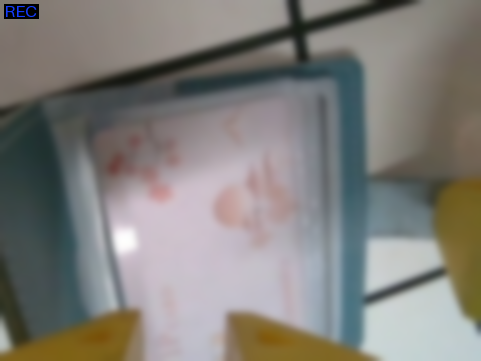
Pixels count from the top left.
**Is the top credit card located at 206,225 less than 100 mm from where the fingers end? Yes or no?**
Yes

